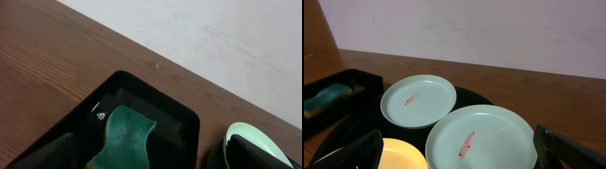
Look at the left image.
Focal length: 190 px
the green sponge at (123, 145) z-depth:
0.252 metres.
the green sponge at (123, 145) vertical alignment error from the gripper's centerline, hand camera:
Down by 0.121 metres.
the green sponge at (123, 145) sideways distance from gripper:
Left by 0.038 metres.
